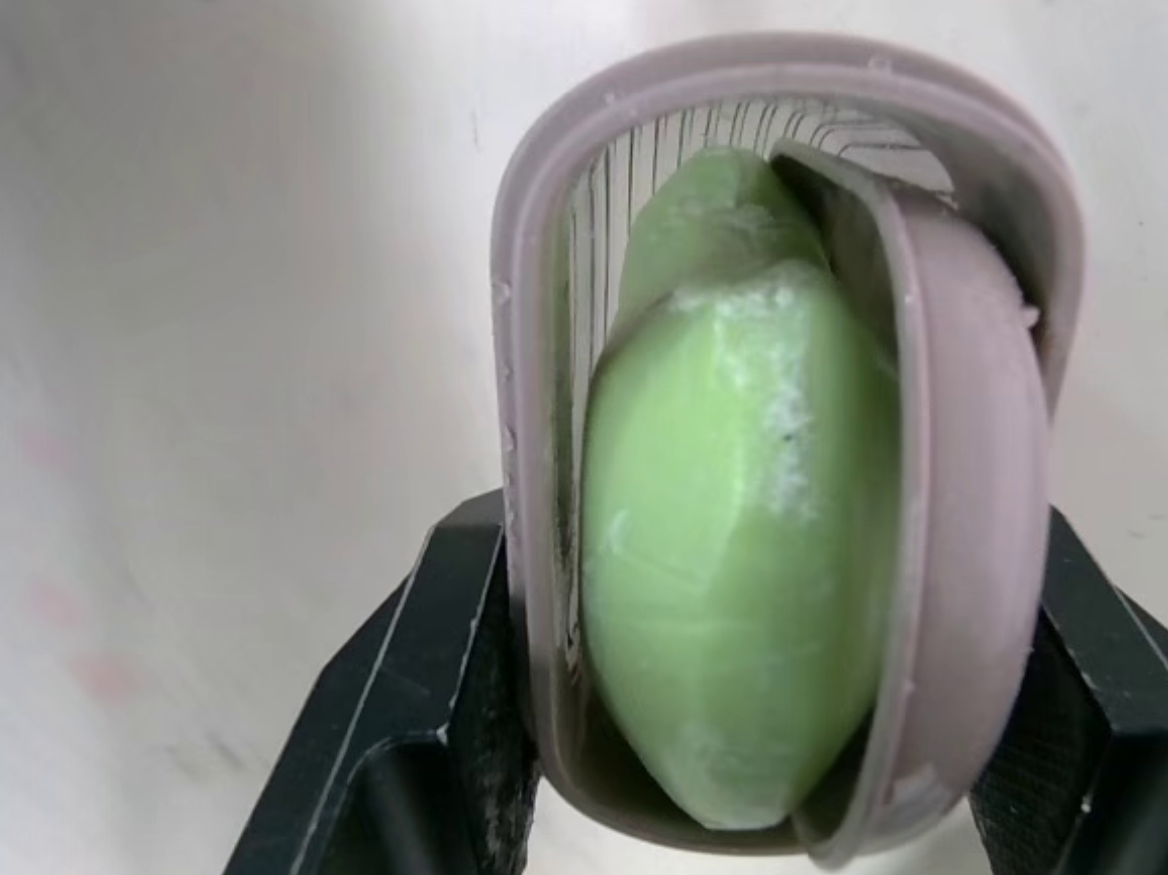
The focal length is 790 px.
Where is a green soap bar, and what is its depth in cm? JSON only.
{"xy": [736, 550], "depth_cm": 5.5}
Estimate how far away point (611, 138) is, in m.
0.06
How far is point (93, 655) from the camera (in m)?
0.18
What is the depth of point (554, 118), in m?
0.06
